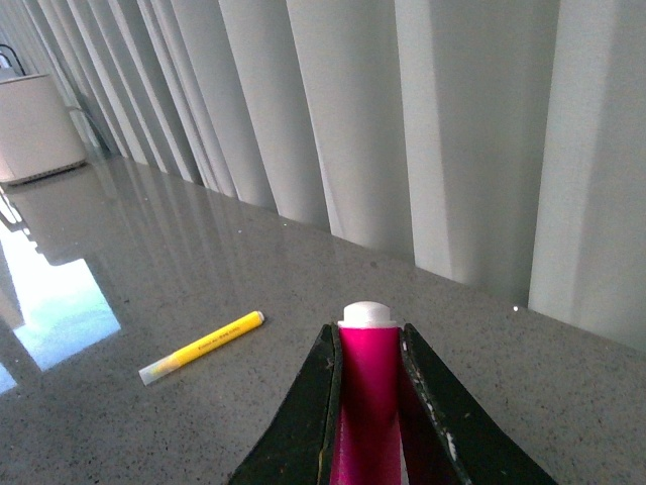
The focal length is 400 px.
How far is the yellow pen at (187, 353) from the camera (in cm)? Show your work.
True size ≈ 13.5 cm
Edge pixels: (141, 378), (263, 314)
Apparent size = √((263 - 141)² + (378 - 314)²) = 138 px
Depth = focal length × true size / apparent size = 400 × 13.5 / 138 = 39.1 cm
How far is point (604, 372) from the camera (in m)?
0.319
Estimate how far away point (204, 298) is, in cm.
51.8
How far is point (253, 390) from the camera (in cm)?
36.5
